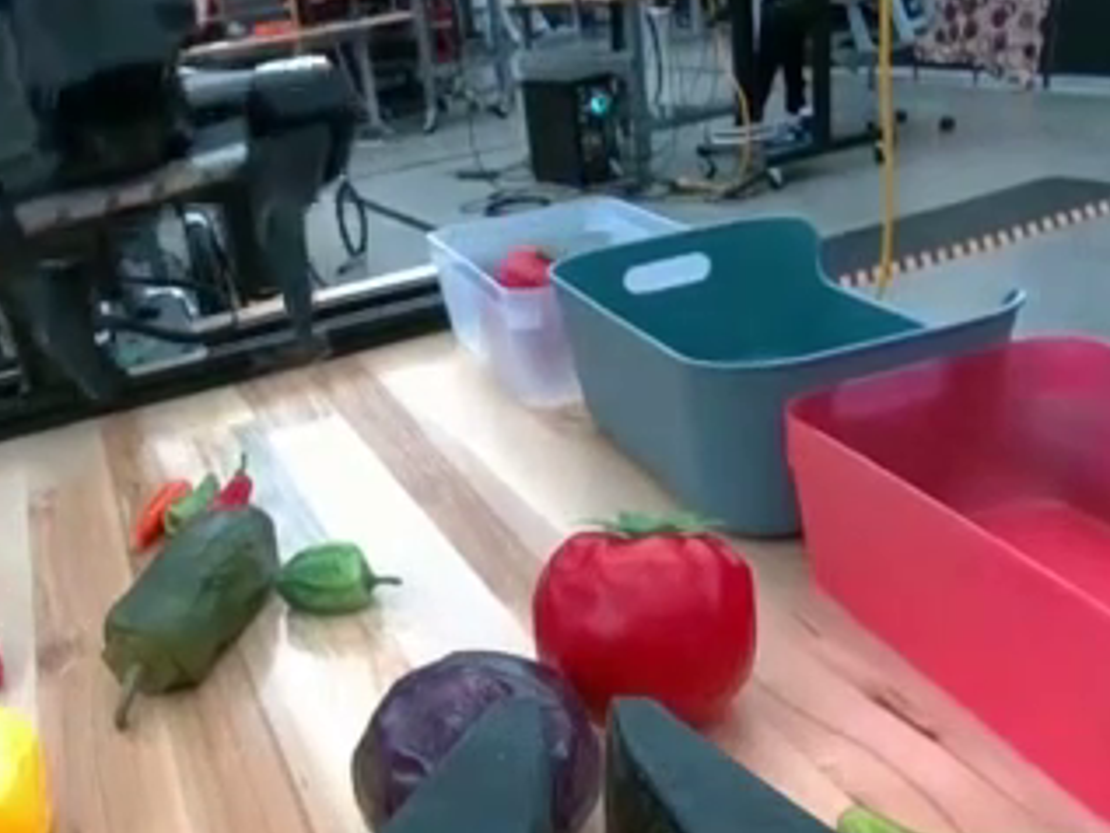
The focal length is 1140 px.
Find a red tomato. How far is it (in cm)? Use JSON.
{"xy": [642, 607], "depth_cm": 32.3}
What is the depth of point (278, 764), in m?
0.370
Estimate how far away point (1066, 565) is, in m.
0.407
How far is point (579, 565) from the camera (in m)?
0.336
